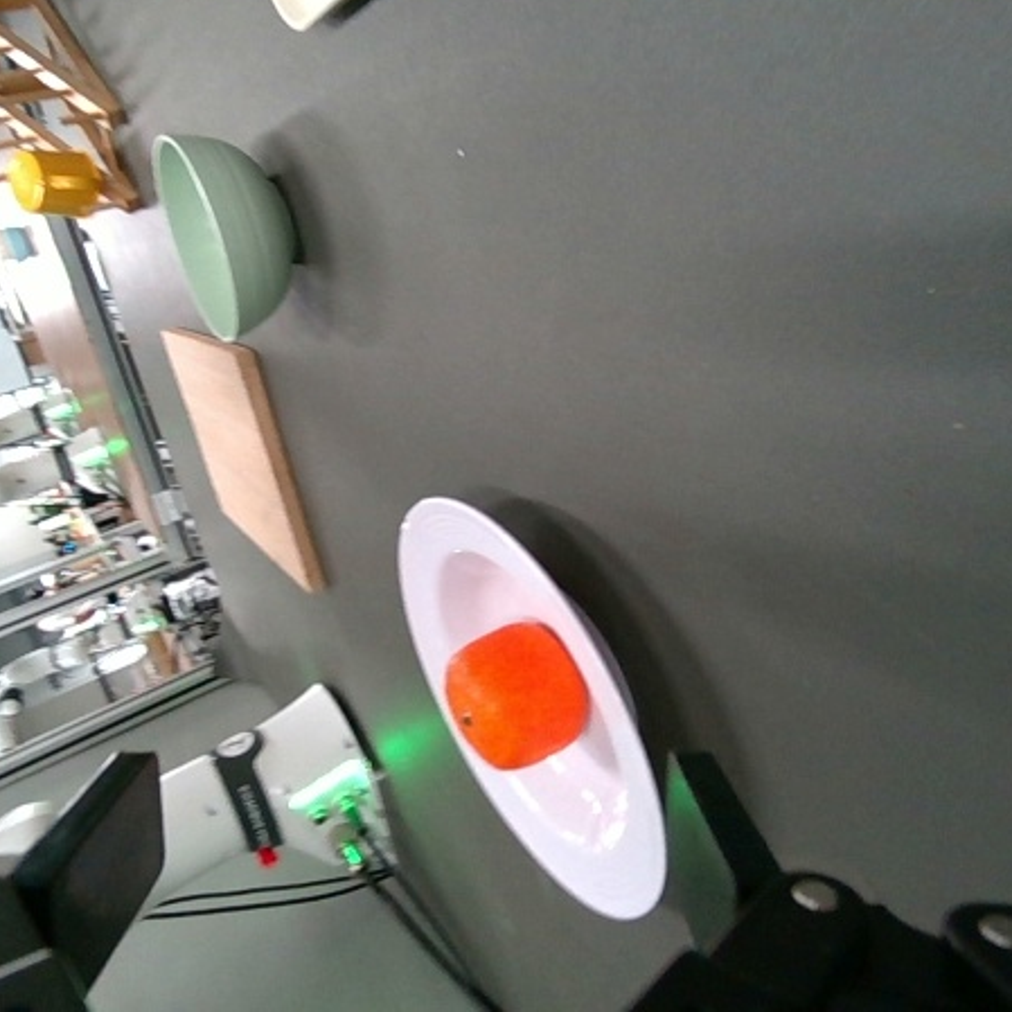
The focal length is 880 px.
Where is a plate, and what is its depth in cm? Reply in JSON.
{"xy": [587, 810], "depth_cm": 43.7}
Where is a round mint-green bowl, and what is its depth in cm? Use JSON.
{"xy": [231, 222], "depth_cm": 50.7}
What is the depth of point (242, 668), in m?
1.550
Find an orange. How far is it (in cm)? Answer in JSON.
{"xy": [517, 690], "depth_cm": 39.7}
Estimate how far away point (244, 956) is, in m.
0.937
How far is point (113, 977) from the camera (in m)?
0.938
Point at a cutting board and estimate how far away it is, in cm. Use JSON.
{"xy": [219, 379], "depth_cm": 84.2}
